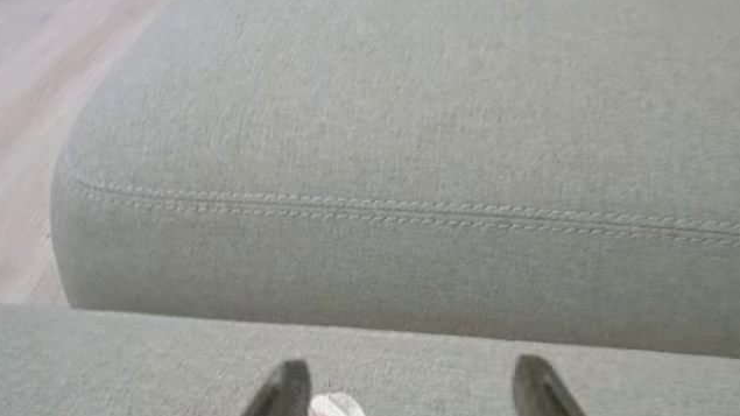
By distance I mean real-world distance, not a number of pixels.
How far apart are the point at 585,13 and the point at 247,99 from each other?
0.709 feet

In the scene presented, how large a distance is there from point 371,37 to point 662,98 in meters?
0.176

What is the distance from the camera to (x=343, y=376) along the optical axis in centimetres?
20.1

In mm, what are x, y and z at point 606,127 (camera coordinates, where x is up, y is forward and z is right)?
(42, 313, 126)

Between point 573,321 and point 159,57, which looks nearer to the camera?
point 573,321

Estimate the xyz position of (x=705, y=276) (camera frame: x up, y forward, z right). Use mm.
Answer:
(-33, 279, 169)

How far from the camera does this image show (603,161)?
0.302 metres

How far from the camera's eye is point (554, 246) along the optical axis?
294 mm

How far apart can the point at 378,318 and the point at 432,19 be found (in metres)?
0.197

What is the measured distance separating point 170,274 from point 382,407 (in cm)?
19.6

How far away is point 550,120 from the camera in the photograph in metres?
0.321

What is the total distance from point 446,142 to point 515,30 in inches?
3.99

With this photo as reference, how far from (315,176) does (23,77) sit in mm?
1132

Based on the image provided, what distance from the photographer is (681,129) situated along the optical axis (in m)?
0.308

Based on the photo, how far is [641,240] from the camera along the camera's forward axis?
0.285m

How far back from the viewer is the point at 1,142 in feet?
3.463

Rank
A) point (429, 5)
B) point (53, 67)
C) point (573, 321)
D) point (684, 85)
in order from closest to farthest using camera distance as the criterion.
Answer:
1. point (573, 321)
2. point (684, 85)
3. point (429, 5)
4. point (53, 67)

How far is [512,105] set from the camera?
331mm

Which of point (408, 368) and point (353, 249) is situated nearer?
point (408, 368)

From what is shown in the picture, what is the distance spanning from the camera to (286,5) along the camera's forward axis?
43.3 cm

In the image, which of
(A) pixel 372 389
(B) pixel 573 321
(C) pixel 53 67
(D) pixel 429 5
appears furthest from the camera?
(C) pixel 53 67

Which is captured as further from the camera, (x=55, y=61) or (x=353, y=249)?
(x=55, y=61)

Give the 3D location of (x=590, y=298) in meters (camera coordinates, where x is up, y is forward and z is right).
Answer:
(-0.046, 0.290, 0.114)
